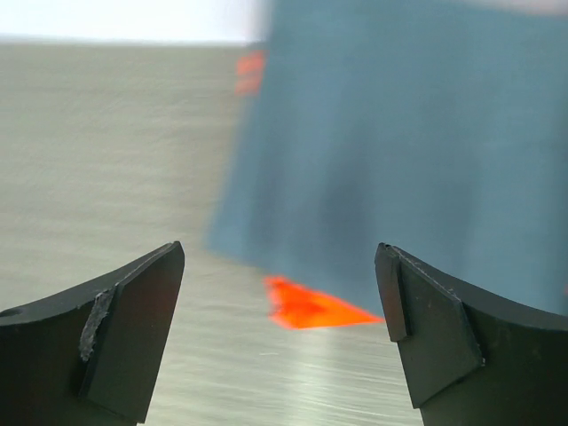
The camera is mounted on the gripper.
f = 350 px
Prompt: From this vantage point, how far off is the surface at (532, 54)?
(a) 49.4 centimetres
(b) 93.3 centimetres
(c) 26.2 centimetres
(d) 13.9 centimetres
Response: (c) 26.2 centimetres

Prompt: I'd like the distance from the camera to the surface at (475, 182).
(a) 25.7 centimetres
(b) 36.7 centimetres
Response: (a) 25.7 centimetres

Prompt: How far into the scene is the surface at (326, 299), counting from the camera?
(a) 14.0 centimetres
(b) 26.9 centimetres
Response: (b) 26.9 centimetres

